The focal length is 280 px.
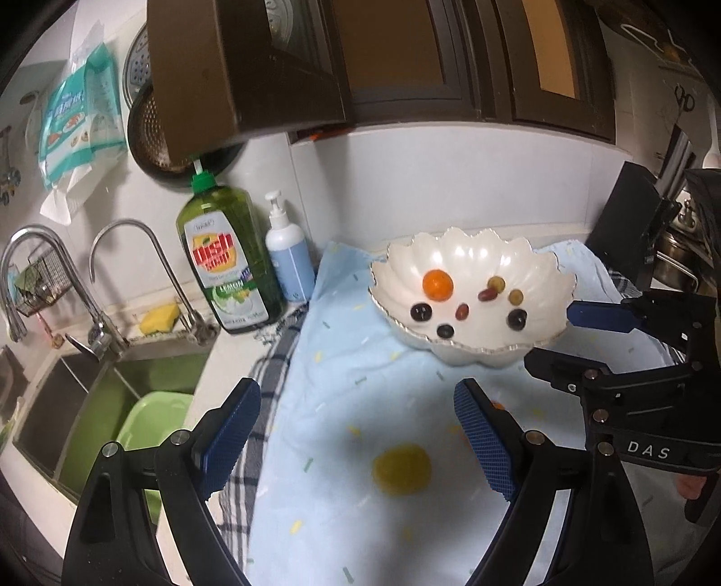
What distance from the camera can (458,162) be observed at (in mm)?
386

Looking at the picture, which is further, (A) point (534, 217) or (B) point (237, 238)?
(A) point (534, 217)

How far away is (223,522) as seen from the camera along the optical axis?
0.180 metres

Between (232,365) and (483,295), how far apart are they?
1.221ft

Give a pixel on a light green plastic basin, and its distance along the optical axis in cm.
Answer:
[153, 419], 46.9 cm

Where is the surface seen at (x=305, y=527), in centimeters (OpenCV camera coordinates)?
(-4.4, 18.9, 17.8)

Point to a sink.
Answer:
(90,392)

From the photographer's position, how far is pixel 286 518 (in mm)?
185

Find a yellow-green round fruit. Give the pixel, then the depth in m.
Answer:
(401, 469), 0.182 m

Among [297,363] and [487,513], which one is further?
[297,363]

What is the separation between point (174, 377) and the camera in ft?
1.515

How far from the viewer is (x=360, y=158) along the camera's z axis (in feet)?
1.247

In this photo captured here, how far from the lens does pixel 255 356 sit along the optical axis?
0.372 metres

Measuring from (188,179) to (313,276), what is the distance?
10.47 inches

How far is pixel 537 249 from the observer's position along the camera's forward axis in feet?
1.525

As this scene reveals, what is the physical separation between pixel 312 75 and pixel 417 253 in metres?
0.307

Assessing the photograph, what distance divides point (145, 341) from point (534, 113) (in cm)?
93.8

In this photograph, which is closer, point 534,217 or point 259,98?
point 259,98

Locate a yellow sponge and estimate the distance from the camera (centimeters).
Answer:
[158,317], 46.9 centimeters

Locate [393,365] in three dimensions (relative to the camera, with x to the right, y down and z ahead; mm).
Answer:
(42, 69, 315)

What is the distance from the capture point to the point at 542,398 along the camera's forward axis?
0.781 feet
